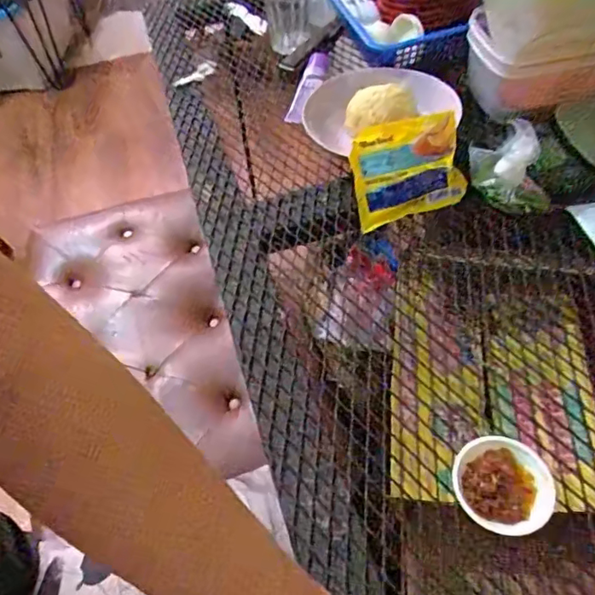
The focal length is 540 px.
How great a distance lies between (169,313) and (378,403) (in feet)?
1.886

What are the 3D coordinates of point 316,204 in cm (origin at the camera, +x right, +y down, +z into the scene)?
(2.3, -11.4, 65.6)

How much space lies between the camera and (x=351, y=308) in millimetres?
568

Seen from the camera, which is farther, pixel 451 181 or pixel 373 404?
pixel 451 181

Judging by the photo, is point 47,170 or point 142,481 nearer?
point 142,481

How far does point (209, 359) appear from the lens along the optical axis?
933 millimetres

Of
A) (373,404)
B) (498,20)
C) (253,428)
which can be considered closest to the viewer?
(373,404)

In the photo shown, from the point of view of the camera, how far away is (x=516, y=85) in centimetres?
66.0

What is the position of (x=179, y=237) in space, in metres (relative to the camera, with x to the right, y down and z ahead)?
(-0.236, -0.120, 1.070)

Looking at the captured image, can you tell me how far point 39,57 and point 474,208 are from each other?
2.008 m

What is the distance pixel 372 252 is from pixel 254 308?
0.154 meters

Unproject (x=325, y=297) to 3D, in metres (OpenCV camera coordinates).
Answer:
(0.030, 0.000, 0.576)

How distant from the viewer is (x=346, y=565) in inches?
16.55

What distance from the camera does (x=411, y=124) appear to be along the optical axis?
0.608 metres

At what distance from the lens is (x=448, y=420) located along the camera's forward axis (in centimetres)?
49.7

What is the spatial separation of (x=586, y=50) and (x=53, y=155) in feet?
6.722

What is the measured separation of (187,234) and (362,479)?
0.716 m

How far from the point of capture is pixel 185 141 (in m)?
0.749

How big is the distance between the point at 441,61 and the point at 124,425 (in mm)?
670

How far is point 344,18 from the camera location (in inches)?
33.62

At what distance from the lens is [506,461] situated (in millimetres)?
452

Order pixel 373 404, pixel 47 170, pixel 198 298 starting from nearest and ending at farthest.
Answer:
pixel 373 404
pixel 198 298
pixel 47 170
